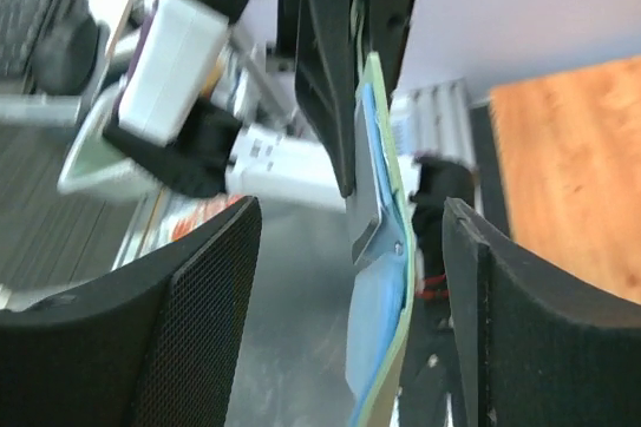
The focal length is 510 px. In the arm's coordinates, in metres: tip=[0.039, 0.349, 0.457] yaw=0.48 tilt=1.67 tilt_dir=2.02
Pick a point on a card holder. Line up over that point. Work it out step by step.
Card holder: pixel (383, 254)
Going straight down, the gripper lands at: (390, 283)
Gap right in the picture ≈ -0.003 m
Gap up in the picture ≈ 0.017 m
Picture right, in the arm's axes = (cos(yaw), sin(yaw)) = (cos(0.48), sin(0.48)) = (0.887, 0.462)
Picture up, in the arm's axes = (-sin(yaw), cos(yaw)) = (-0.462, 0.887)
Move = gap right × picture right + gap up × picture up = -0.003 × (0.887, 0.462) + 0.017 × (-0.462, 0.887) = (-0.011, 0.014) m
New position = tip + move = (0.039, 0.349) + (-0.011, 0.014) = (0.028, 0.363) m
Distance to move = √((-0.011)² + 0.014²) = 0.018 m
Lined up before moving (within 0.02 m)? 0.018 < 0.02, so yes
